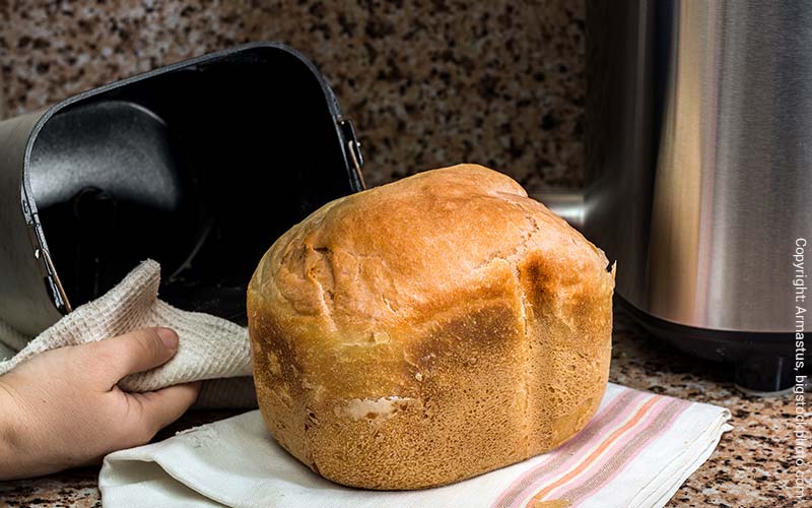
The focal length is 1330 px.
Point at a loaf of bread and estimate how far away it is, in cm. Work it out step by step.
Location: (430, 332)
Edges: (254, 369), (610, 293)
Size in the image = √((610 − 254)² + (369 − 293)²) = 364 px
Actual size ≈ 18.0 cm
Depth = focal length × actual size / size in the image = 1330 × 18.0 / 364 = 65.8 cm
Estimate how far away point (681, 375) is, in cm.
82.8
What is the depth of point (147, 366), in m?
0.728
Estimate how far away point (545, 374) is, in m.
0.676
